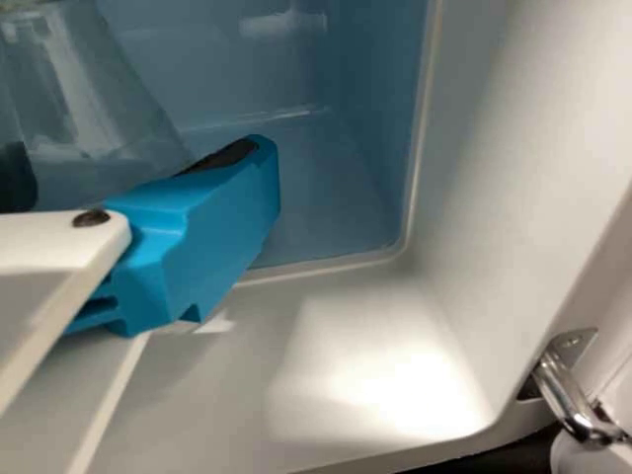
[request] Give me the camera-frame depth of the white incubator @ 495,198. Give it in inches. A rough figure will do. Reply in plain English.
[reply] The camera sees the white incubator @ 495,198 at a depth of 4 inches.
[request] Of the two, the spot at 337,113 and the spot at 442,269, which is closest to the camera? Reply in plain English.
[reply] Between the spot at 337,113 and the spot at 442,269, the lens is nearest to the spot at 442,269.
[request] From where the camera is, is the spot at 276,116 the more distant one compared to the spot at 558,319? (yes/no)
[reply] Yes
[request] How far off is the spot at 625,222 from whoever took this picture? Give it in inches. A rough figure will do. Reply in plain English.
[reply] In camera coordinates, the spot at 625,222 has a depth of 3 inches.
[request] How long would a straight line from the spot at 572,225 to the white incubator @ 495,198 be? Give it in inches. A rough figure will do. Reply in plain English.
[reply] Taking depth into account, the spot at 572,225 and the white incubator @ 495,198 are 1 inch apart.
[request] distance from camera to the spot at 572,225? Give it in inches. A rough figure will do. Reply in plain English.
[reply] From where the picture was taken, the spot at 572,225 is about 3 inches away.
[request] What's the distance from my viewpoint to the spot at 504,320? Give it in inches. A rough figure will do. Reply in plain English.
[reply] Looking through the camera, the spot at 504,320 is about 5 inches away.
